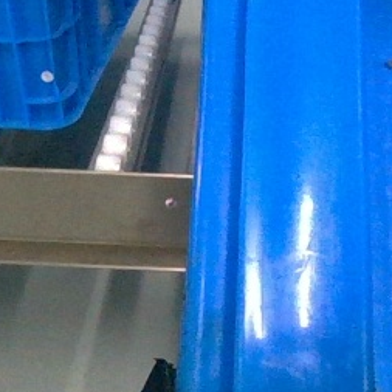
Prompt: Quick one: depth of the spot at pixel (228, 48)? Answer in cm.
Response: 9 centimeters

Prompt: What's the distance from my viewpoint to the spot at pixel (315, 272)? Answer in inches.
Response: 3 inches

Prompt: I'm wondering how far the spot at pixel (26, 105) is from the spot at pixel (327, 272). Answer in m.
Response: 0.53 meters

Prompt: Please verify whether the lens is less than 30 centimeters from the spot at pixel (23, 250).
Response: Nope

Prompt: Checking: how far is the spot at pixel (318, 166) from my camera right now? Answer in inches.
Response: 3 inches

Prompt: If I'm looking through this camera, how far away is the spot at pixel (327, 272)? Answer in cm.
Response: 7 centimeters

